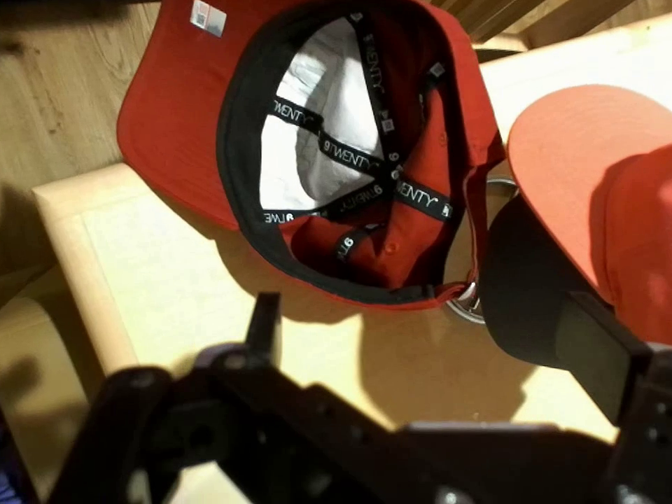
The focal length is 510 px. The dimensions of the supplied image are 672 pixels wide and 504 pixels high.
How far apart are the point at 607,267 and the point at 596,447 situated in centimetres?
20.5

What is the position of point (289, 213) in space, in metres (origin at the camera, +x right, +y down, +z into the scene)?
(-0.032, -0.027, 0.353)

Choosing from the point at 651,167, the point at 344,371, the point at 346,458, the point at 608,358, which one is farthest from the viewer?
the point at 344,371

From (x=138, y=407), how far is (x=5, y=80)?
116.7 centimetres

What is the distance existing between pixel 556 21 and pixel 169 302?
63.7 cm

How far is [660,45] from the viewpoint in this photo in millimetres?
535

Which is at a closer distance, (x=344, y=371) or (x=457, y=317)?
(x=344, y=371)

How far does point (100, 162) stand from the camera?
1084 mm

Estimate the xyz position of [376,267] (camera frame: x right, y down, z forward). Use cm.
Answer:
(2.4, 0.9, 30.9)

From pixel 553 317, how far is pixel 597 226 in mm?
62

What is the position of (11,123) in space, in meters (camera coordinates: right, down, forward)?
(-0.656, -0.260, 1.023)

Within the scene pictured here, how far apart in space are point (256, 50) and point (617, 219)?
236mm

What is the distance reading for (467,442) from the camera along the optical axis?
93 millimetres

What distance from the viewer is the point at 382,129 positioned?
332mm

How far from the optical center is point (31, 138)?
1038 millimetres

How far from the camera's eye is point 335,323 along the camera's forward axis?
0.414m

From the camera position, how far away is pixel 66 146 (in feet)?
3.480

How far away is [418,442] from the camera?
0.291ft

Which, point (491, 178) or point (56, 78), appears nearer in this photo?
point (491, 178)

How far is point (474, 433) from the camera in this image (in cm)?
9.6

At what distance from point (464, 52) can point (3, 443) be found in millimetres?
534

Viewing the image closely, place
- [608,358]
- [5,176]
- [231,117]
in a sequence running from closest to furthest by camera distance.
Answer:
[608,358] → [231,117] → [5,176]

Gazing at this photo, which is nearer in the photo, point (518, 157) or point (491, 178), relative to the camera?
point (518, 157)
